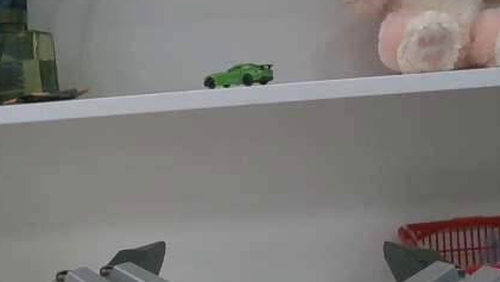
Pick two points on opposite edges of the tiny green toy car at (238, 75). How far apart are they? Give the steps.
True size ≈ 7.9 cm
Edge pixels: (205, 77), (273, 73)
Size in the image = sqrt((273 - 205)^2 + (77 - 73)^2) = 68 px
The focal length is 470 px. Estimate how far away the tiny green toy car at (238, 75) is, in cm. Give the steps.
Depth = focal length * true size / size in the image = 470 * 7.9 / 68 = 54.6 cm
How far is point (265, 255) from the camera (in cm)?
73.9
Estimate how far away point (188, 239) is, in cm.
73.8
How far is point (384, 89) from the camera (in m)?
0.466
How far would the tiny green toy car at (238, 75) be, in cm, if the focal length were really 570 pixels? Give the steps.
Depth = focal length * true size / size in the image = 570 * 7.9 / 68 = 66.2 cm
